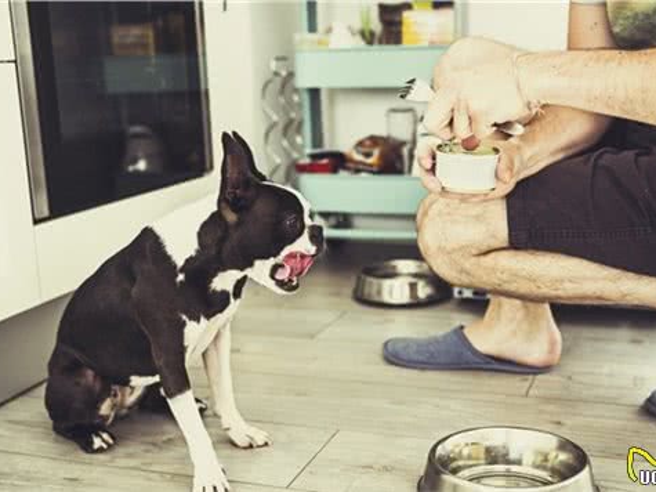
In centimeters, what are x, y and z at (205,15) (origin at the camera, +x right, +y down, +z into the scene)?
(-32, -60, 245)

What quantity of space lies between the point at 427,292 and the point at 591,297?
2.49 ft

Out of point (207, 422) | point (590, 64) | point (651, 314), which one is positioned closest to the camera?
point (590, 64)

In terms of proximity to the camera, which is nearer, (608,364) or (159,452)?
(159,452)

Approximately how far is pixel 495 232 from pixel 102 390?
0.77 metres

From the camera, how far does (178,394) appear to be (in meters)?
1.44

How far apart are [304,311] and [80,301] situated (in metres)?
0.90

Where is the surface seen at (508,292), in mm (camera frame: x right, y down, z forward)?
(350, 90, 1801)

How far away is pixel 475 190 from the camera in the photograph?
151cm

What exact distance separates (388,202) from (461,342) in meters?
0.72

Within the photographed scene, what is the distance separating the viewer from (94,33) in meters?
2.20

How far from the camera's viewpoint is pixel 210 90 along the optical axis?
98.0 inches

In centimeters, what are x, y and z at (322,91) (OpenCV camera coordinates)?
(-2, -49, 297)

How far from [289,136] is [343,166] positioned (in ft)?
1.25

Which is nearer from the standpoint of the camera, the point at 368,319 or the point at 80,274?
the point at 80,274

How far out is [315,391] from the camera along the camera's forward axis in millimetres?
1878

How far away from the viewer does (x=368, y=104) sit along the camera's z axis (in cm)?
300

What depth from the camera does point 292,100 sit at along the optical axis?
9.97 feet

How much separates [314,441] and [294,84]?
1526 millimetres

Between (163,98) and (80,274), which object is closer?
(80,274)

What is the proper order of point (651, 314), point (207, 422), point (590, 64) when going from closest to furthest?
1. point (590, 64)
2. point (207, 422)
3. point (651, 314)

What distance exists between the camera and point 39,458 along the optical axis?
163 cm

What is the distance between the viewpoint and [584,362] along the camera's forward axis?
1.99 meters
